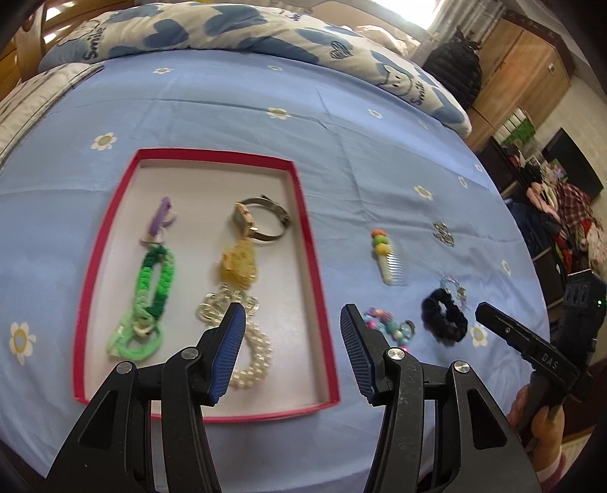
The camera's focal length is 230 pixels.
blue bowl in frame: No
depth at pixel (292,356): 194 millimeters
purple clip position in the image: (162,218)
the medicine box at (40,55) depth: Not in frame
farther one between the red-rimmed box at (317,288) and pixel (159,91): Pixel (159,91)
